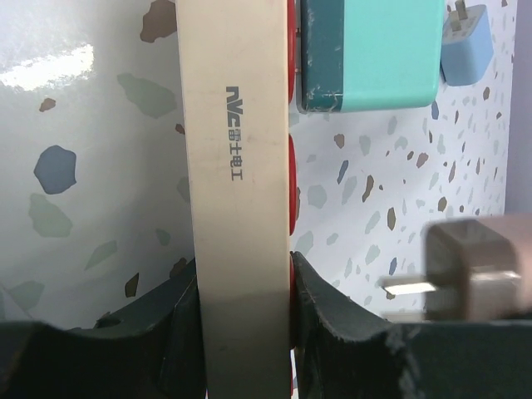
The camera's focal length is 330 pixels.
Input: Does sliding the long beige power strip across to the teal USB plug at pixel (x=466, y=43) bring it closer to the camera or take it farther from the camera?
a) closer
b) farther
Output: b
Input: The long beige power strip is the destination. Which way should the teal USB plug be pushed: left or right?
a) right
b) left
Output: b
